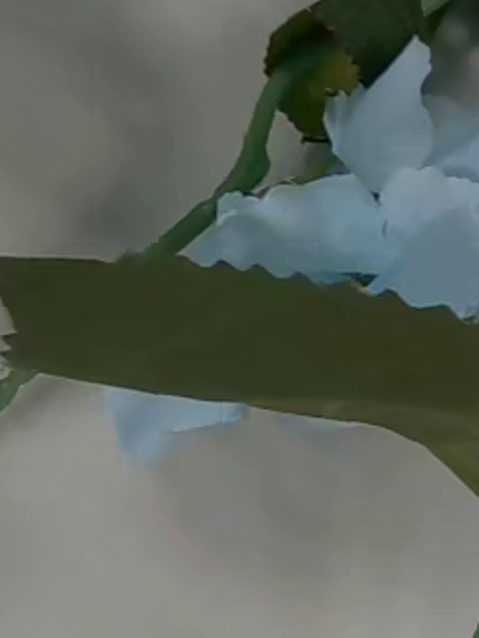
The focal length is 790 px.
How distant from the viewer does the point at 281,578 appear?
20.7 cm

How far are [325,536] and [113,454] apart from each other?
6.0 centimetres

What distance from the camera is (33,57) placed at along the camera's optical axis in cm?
18.4

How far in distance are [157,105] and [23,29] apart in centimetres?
3.5

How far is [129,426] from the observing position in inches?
7.70

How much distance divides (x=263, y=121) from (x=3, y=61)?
0.062 metres

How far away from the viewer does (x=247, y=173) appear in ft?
0.623

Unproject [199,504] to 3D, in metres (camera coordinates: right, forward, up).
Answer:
(-0.011, 0.202, -0.048)

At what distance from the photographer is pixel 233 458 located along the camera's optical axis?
202mm

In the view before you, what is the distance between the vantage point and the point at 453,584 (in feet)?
0.697

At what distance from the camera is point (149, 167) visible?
0.624ft

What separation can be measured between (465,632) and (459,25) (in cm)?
15.7

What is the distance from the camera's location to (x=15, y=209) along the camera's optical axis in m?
0.188

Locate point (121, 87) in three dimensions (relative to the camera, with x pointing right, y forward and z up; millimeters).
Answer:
(-28, 187, 54)

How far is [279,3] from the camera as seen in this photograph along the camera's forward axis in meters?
0.189

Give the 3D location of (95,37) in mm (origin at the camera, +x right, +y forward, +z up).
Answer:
(-34, 185, 65)
